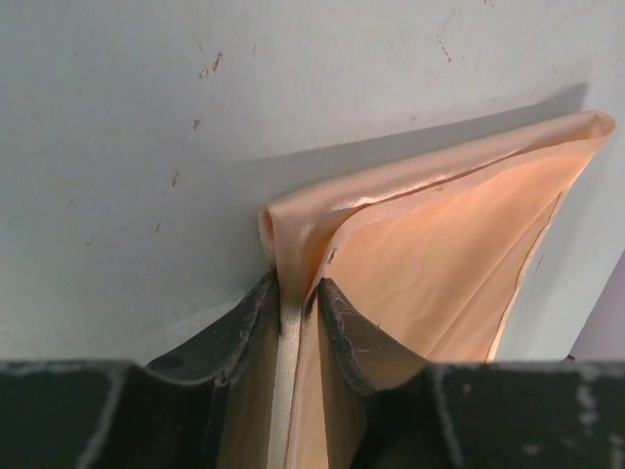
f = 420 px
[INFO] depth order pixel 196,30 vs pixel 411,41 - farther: Pixel 411,41.
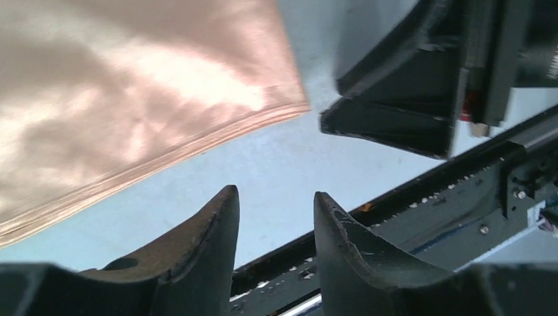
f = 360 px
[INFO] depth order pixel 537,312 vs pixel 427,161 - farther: Pixel 427,161.
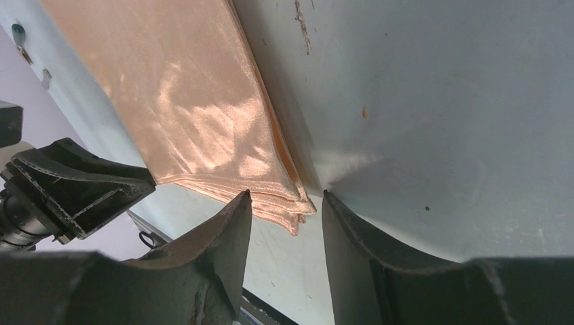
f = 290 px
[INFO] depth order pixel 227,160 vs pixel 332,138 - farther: Pixel 227,160.
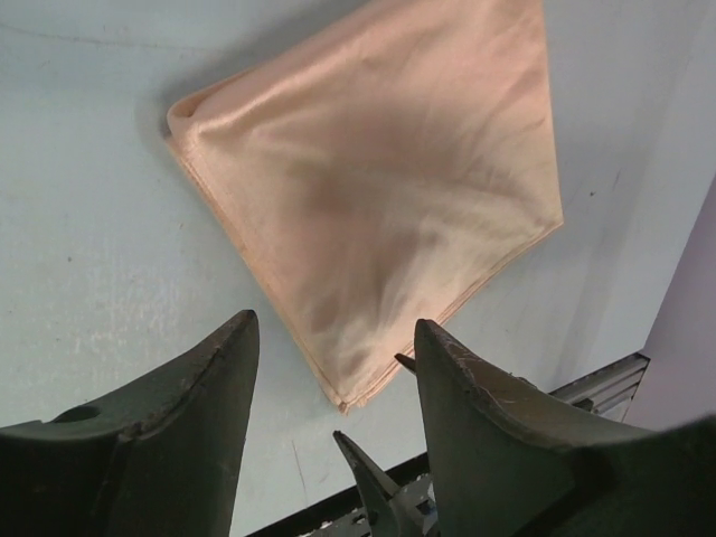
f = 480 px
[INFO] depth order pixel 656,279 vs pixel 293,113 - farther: Pixel 656,279.
